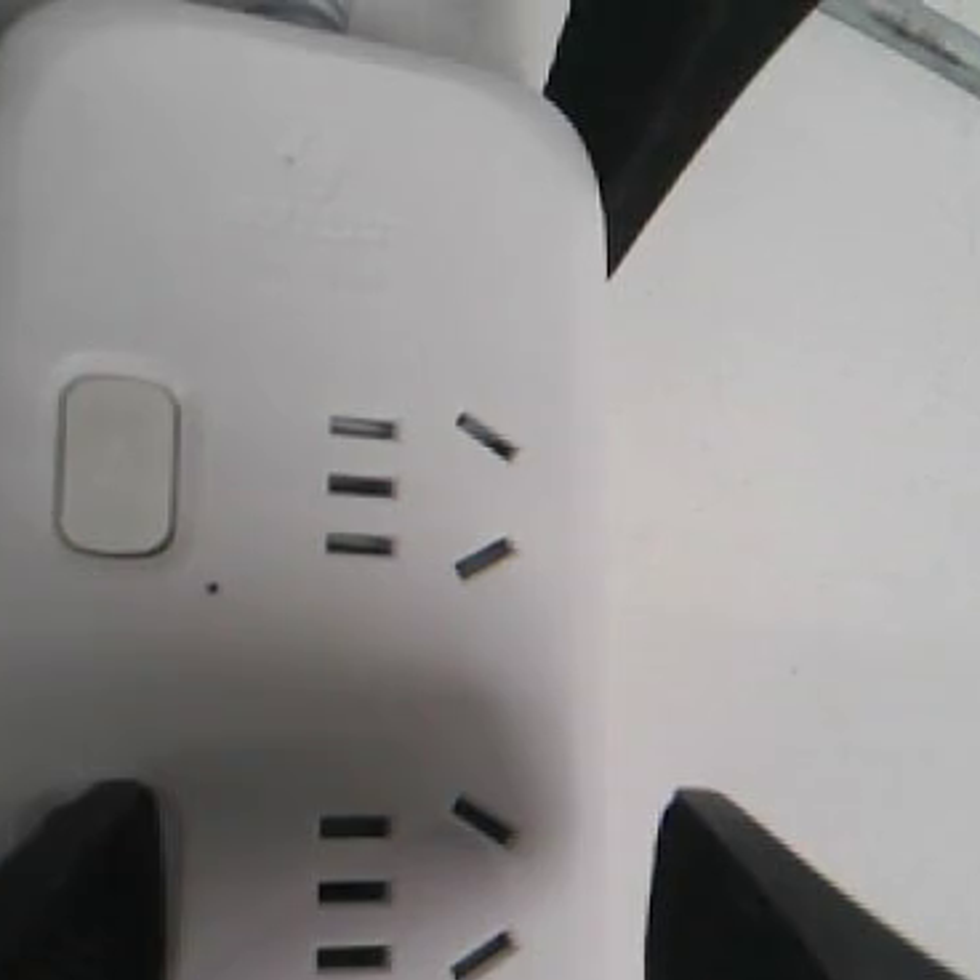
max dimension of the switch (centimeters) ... 1.7
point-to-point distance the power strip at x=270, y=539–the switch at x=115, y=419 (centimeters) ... 1.9
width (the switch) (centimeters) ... 1.1
